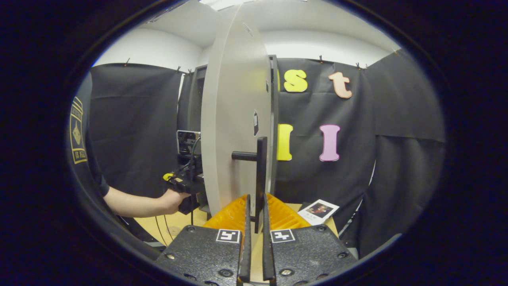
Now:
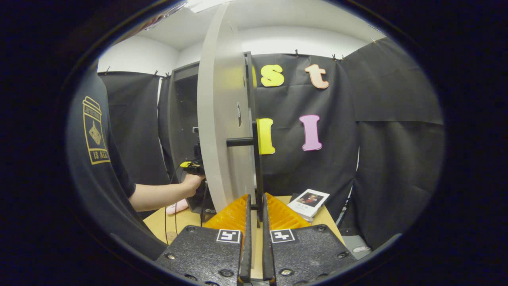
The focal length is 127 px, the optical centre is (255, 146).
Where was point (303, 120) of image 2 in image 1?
[323, 130]
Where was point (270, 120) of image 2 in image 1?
[290, 127]
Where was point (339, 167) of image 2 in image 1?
[352, 180]
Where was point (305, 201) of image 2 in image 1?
[314, 211]
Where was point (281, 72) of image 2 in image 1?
[304, 78]
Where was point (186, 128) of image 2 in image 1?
hidden
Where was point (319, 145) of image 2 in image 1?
[336, 156]
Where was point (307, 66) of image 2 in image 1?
[331, 74]
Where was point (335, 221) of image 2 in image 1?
[339, 232]
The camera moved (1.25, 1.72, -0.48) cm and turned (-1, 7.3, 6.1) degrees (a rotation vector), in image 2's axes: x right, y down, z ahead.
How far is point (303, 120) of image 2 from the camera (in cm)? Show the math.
Same point in image 1: (323, 130)
Lens distortion: too large to triangulate
Depth by eye ≈ 82.4 cm
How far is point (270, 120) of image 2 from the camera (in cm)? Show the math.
Same point in image 1: (290, 127)
Lens distortion: small
Without the rotation = (290, 127) rotated by (1, -7.3, -6.1) degrees = (271, 123)
Shift in y = 123 - 120 = 3 px, too small to triangulate
Depth by eye ≈ 88.8 cm
